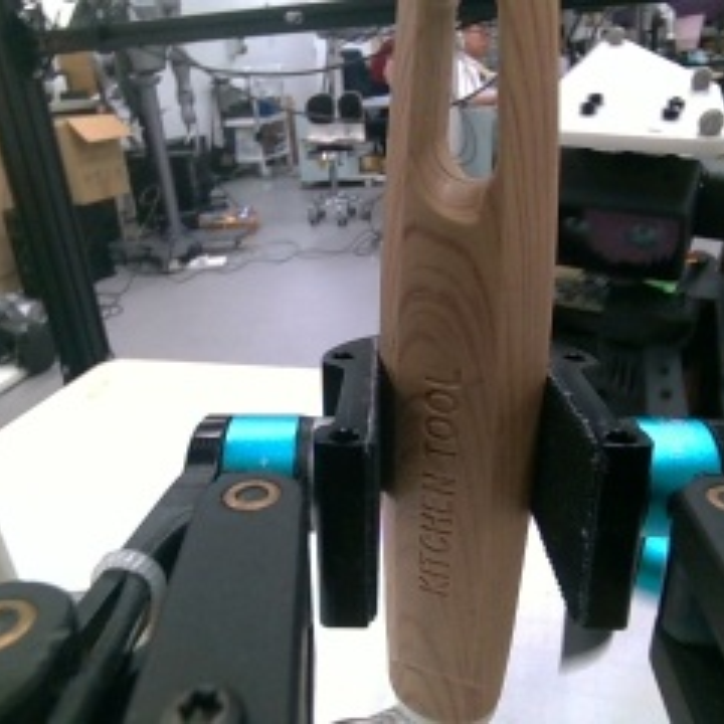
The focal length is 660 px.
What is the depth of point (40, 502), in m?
0.462
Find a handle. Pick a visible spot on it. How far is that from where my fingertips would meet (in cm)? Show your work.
Where the fingertips would meet: at (445, 404), depth ≈ 11.4 cm
Handle: at (466, 279), depth ≈ 8.6 cm
Ahead = object depth − fingertip depth = 8.6 − 11.4 = -2.8 cm
Right of the fingertips ≈ 0.0 cm
Down from the fingertips ≈ -1.8 cm
Straight-line distance = √(ahead² + right² + down²) = √((-2.8)² + 0.0² + (-1.8)²) = 3.3 cm
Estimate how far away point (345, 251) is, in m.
3.444
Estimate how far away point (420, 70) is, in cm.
8.1
